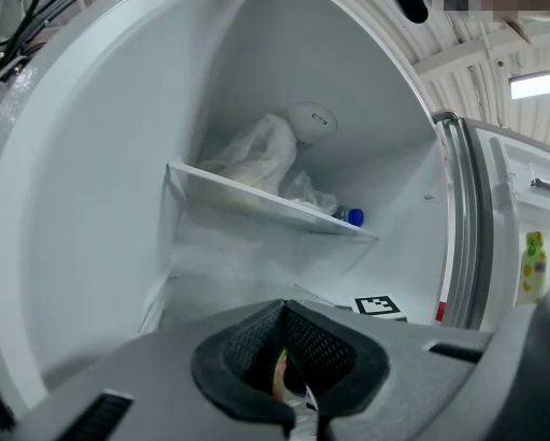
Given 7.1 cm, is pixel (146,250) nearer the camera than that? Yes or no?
No

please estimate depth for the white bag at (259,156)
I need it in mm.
313 mm

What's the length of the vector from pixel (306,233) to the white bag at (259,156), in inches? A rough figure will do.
13 in

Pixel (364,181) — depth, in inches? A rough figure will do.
15 in

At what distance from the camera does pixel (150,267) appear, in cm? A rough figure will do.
19 cm

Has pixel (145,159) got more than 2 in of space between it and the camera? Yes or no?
Yes

